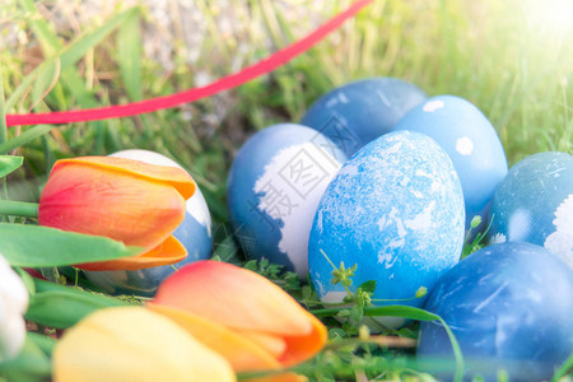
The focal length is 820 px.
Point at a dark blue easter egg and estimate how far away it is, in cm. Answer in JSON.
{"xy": [390, 220], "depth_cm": 26.2}
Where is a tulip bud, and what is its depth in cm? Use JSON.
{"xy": [240, 316], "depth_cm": 20.7}
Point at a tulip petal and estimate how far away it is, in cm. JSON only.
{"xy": [233, 298], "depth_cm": 21.1}
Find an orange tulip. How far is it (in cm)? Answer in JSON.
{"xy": [119, 206], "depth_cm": 22.9}
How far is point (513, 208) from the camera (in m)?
0.284
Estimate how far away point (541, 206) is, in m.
0.276
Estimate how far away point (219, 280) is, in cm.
21.5
